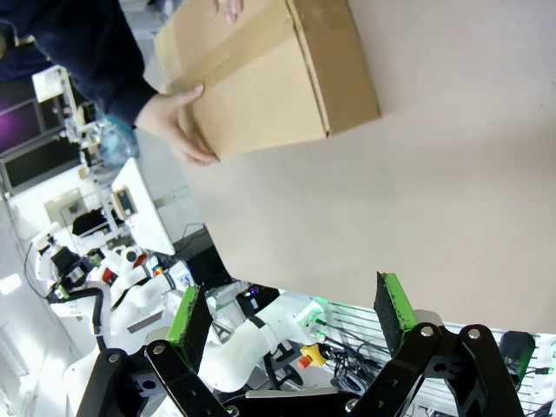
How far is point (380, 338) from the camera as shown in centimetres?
74.2

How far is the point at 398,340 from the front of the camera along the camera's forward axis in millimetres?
99

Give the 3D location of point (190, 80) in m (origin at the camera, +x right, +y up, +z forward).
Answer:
(-0.137, 0.212, 0.456)

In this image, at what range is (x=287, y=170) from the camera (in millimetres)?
541

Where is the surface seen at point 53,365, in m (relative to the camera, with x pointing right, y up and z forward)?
(-2.987, -1.996, 3.107)

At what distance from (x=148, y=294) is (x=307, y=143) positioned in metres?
1.610

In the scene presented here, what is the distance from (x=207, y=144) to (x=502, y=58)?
43.6 cm

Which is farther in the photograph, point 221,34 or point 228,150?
point 228,150

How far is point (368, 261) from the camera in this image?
1.574 ft

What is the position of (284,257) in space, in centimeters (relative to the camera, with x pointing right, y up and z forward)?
(1.4, -9.0, 67.1)

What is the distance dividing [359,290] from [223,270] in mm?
1502

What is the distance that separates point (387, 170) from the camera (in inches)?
15.12

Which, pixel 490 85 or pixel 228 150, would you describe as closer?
pixel 490 85

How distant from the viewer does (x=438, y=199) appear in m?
0.343

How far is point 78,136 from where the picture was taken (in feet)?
13.575

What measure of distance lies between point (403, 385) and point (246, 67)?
0.359 meters

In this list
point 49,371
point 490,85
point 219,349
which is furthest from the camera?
point 49,371

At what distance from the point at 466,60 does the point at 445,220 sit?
7.41 inches

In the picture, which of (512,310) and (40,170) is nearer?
(512,310)

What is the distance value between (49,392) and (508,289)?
13.272 ft

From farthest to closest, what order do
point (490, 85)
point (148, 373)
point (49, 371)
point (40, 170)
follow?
point (40, 170) → point (49, 371) → point (490, 85) → point (148, 373)

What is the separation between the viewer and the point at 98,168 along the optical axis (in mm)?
4320

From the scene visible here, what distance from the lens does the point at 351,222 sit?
474mm
